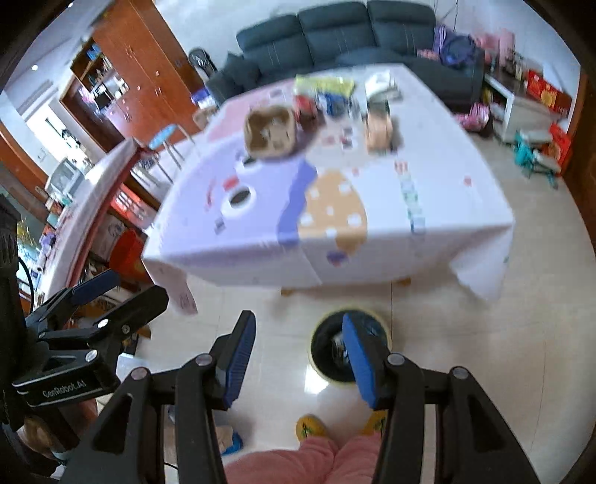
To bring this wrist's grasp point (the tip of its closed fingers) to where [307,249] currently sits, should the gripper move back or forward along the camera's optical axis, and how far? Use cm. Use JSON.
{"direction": "forward", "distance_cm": 17.7}

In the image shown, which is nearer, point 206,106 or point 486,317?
point 486,317

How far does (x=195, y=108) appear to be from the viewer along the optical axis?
1.872m

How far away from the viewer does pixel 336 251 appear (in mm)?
306

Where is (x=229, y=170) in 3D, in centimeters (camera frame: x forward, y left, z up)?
(40.9, 13.7, 16.9)

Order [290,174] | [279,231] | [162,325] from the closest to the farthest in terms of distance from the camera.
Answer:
[279,231] → [290,174] → [162,325]

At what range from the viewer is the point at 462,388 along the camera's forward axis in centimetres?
5.6

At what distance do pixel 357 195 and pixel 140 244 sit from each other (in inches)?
53.48

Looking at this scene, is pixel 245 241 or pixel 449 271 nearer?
pixel 245 241

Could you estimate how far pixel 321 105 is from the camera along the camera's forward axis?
39.4 cm

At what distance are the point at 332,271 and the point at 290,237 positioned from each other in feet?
0.357

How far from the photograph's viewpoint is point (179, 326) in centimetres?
106.4

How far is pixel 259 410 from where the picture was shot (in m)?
0.764

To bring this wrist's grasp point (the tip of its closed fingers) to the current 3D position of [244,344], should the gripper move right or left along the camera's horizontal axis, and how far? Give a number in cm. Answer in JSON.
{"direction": "left", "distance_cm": 2.6}

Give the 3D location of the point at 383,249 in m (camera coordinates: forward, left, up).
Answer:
(0.289, -0.111, 0.010)

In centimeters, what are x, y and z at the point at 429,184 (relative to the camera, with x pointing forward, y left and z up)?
(26.1, -17.6, 9.9)

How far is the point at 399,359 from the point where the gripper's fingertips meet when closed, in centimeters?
6.5

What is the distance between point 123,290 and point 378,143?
159.8 centimetres

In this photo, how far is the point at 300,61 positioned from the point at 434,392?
216.5cm

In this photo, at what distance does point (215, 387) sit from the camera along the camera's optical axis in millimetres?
68

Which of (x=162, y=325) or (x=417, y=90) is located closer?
(x=417, y=90)

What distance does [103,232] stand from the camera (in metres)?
1.234

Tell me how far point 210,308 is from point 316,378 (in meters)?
0.612

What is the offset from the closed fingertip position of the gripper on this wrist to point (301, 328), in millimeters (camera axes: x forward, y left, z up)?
(754, -8, -249)

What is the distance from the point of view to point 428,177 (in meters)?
0.266

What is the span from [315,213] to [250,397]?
2.775 ft

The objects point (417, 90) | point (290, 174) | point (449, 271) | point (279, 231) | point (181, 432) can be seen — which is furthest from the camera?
point (449, 271)
